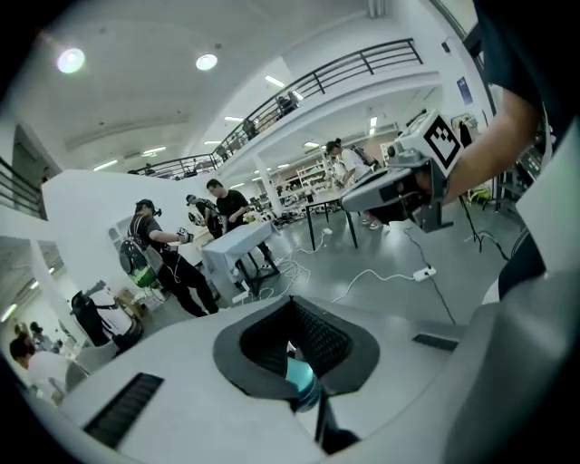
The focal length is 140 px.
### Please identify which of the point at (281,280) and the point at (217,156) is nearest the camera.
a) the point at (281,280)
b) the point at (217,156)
a

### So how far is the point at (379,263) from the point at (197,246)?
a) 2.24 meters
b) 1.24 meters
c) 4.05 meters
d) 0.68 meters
c

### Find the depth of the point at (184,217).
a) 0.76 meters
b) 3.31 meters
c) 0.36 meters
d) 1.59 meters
b

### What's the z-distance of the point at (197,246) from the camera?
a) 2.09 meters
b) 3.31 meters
b

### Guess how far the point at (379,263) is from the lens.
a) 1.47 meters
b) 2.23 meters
a

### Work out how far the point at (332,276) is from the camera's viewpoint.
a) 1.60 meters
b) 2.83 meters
a

